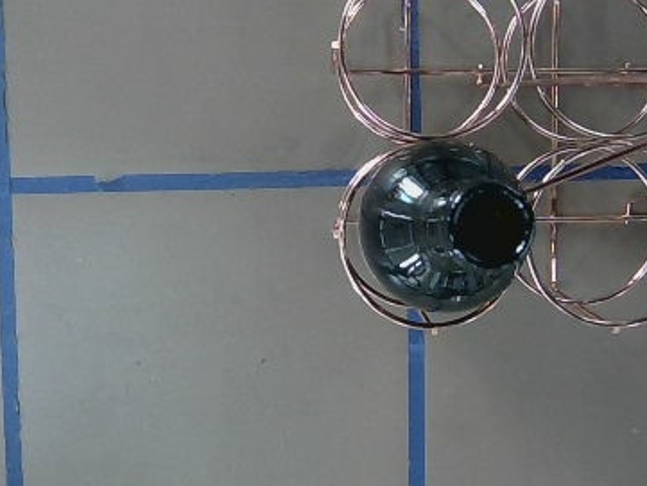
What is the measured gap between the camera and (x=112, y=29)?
486 mm

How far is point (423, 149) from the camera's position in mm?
343

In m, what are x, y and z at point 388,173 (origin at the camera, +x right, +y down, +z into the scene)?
(0.027, -0.029, 0.341)

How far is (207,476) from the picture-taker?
20.20 inches

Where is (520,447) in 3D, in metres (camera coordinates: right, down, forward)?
(0.121, 0.125, 0.507)

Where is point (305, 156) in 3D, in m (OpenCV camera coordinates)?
(-0.011, -0.051, 0.492)

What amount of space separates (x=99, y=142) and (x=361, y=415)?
8.90 inches

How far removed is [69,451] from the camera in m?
0.51

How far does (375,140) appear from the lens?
490 mm

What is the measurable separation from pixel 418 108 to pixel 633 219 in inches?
5.68

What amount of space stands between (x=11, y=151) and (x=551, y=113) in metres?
0.32

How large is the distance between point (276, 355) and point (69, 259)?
13.7 centimetres

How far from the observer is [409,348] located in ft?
1.65

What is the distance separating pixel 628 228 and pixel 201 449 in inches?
11.41

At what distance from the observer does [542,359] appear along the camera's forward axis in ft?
1.64

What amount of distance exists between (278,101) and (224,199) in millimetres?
67

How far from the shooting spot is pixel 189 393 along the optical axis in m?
0.51

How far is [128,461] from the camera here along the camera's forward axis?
513mm
